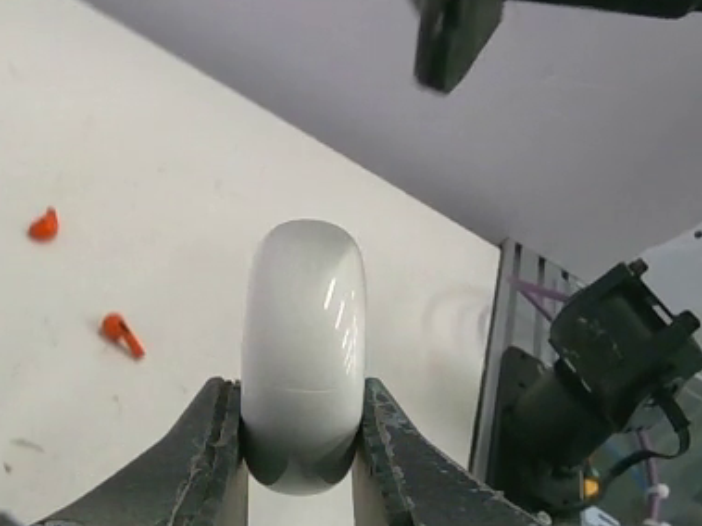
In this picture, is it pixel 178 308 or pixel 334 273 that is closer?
pixel 334 273

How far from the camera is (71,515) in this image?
0.08 meters

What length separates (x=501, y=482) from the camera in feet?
1.59

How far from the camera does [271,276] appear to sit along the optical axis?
116mm

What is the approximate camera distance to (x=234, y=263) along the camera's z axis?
0.53 meters

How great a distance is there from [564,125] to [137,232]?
448 mm

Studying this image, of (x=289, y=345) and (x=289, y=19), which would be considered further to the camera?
(x=289, y=19)

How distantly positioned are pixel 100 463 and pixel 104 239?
0.588 feet

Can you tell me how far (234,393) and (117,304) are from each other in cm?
33.9

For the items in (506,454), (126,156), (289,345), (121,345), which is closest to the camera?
(289,345)

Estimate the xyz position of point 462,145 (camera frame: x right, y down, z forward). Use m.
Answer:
(0.115, -0.122, 0.775)

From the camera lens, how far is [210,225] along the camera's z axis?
0.55 metres

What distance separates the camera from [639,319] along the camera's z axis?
450 millimetres

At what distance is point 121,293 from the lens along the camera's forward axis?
1.478ft

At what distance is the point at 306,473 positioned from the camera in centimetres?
11.5

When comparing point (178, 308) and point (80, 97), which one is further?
point (80, 97)

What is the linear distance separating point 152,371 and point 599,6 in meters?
0.33

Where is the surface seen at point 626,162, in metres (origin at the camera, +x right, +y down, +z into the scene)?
(0.274, -0.100, 0.748)

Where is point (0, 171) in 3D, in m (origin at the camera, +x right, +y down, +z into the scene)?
(-0.239, -0.063, 0.483)

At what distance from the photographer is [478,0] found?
0.389 ft

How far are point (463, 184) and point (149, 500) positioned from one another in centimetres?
73.5

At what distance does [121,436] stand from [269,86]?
0.50 metres

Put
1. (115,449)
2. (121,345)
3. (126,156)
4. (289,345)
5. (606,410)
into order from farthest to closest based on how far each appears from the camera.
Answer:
(126,156)
(606,410)
(121,345)
(115,449)
(289,345)
